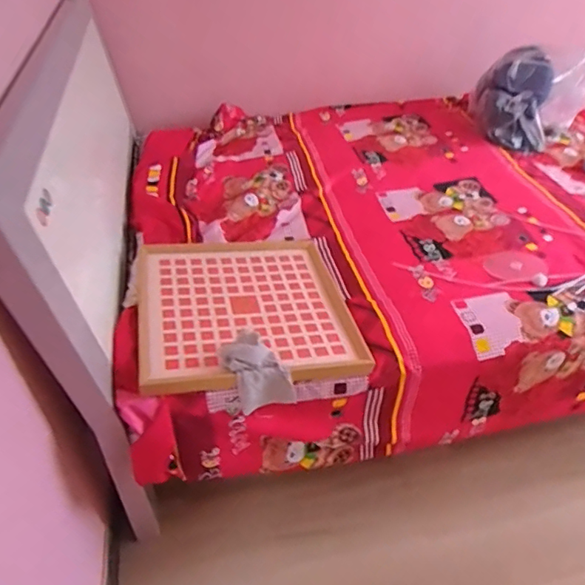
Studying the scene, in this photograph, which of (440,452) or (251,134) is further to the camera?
(251,134)

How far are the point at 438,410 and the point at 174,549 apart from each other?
78.7cm

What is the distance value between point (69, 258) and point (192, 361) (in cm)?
42.7

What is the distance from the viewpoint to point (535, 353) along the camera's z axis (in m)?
1.184

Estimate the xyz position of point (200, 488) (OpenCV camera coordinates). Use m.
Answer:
(-0.263, 0.557, 1.413)

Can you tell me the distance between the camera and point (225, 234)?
1.452 metres

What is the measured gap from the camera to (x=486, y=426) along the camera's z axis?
4.338 ft

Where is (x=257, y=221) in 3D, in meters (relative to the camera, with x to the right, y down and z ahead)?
(-0.108, -0.221, 1.536)

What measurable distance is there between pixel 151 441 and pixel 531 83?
1.859 meters

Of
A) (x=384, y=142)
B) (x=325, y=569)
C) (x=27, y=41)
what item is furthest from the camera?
(x=384, y=142)

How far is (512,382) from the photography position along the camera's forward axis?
4.053ft

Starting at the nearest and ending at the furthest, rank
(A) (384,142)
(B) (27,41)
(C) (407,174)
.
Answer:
(B) (27,41)
(C) (407,174)
(A) (384,142)

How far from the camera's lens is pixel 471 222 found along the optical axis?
1.552m

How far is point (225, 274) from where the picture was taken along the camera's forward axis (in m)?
1.282

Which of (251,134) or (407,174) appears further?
(251,134)

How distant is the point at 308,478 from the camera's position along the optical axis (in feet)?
4.801

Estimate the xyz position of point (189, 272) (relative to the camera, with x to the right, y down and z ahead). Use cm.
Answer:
(-26.4, -5.2, 126.6)

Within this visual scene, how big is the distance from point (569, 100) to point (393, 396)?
5.521 feet

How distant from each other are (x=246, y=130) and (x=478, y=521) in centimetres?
160.1

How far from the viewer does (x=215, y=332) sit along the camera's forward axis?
1.111 meters

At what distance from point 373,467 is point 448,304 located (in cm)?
56.6

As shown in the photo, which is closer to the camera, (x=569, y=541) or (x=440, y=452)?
(x=569, y=541)

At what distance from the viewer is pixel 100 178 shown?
135.9 cm
